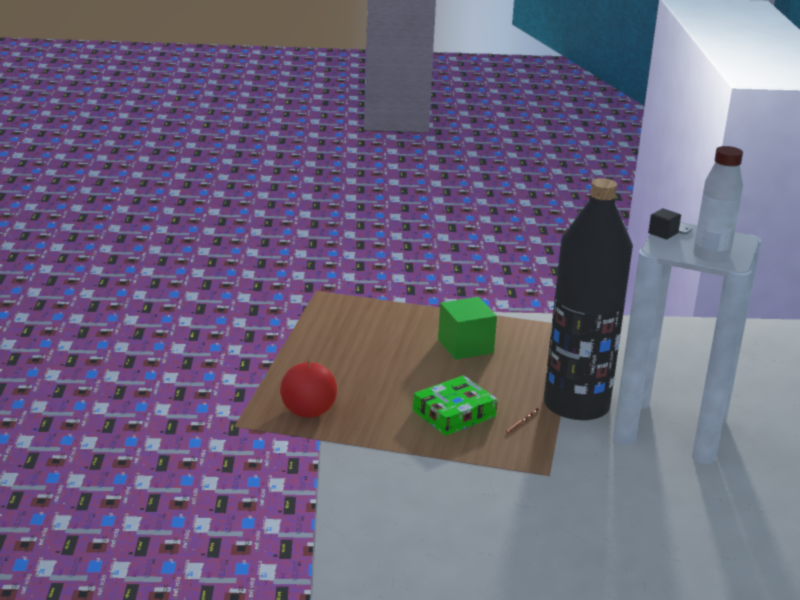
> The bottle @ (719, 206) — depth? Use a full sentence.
The bottle @ (719, 206) lies at roughly 1.42 m from the camera.
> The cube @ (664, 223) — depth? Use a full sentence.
The cube @ (664, 223) lies at roughly 1.49 m from the camera.
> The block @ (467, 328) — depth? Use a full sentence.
The block @ (467, 328) lies at roughly 1.73 m from the camera.
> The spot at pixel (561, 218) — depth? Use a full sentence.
The spot at pixel (561, 218) lies at roughly 4.42 m from the camera.
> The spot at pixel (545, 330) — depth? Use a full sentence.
The spot at pixel (545, 330) lies at roughly 1.83 m from the camera.
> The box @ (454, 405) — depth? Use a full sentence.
The box @ (454, 405) lies at roughly 1.59 m from the camera.
